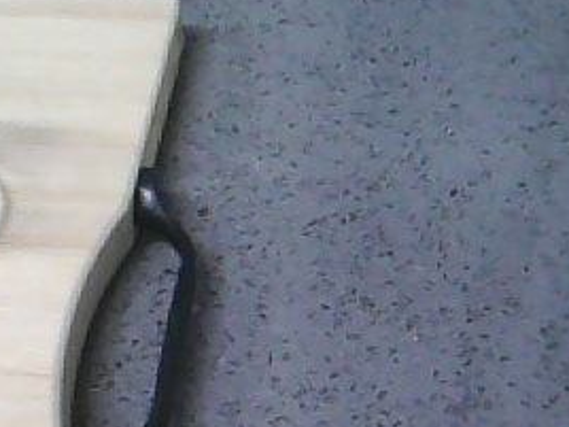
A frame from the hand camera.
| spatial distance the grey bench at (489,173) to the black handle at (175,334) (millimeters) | 109 |
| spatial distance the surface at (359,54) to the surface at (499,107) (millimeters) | 51 |
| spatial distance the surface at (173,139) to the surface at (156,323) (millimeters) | 72 |
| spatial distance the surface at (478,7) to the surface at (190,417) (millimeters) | 189 |
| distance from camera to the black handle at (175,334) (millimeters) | 259 |
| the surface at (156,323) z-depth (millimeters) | 272 |
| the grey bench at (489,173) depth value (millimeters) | 309 |
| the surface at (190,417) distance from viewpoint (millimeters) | 252 |
